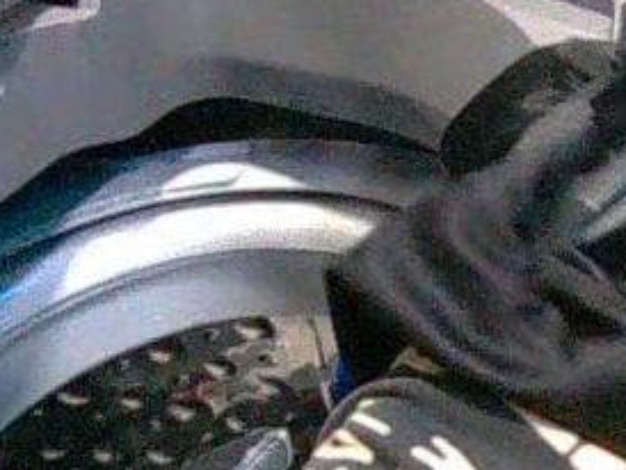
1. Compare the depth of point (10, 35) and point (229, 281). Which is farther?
point (229, 281)
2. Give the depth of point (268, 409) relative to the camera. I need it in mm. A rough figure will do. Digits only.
624
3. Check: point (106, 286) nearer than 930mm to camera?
yes
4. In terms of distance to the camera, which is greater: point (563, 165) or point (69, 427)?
point (69, 427)
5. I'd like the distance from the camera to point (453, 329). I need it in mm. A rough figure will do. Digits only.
248
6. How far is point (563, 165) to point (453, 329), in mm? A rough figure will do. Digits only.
59
